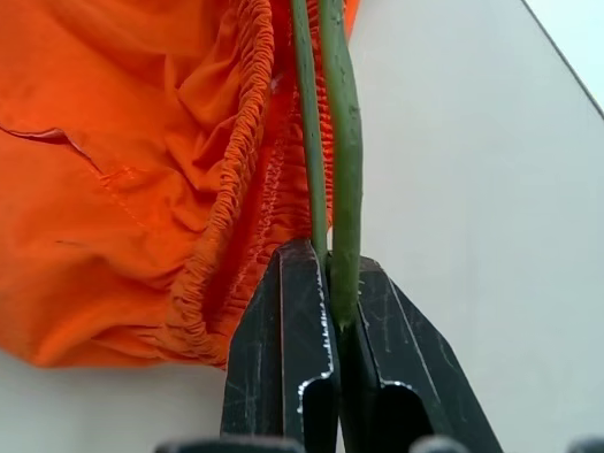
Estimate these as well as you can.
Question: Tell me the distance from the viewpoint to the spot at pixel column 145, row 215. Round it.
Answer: approximately 12 centimetres

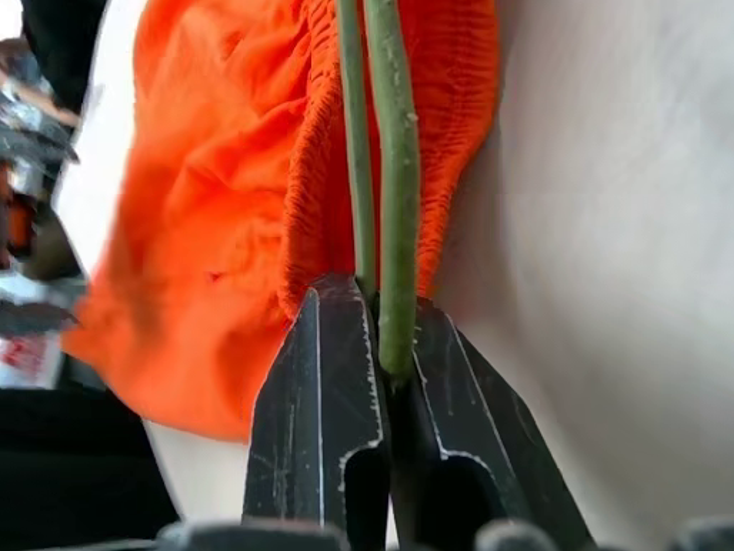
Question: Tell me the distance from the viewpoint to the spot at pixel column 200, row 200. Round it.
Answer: approximately 22 centimetres

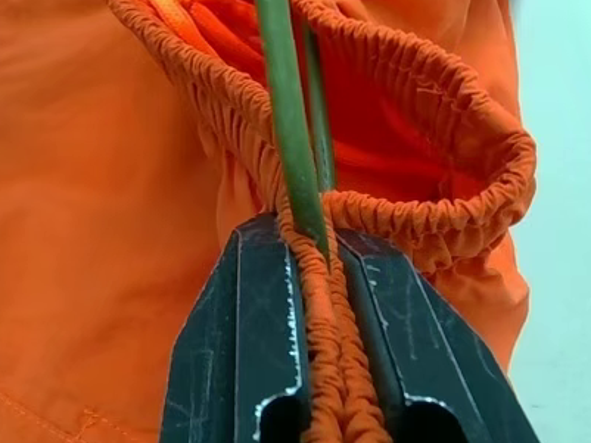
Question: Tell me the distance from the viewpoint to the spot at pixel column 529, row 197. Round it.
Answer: approximately 10 centimetres

